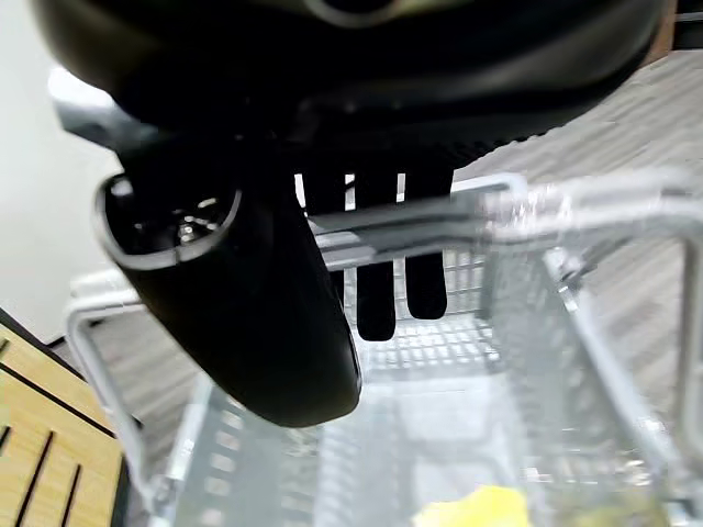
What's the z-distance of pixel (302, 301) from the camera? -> 2.8 inches.
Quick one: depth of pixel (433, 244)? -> 4.2 inches.
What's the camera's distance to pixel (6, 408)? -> 28.0 inches.
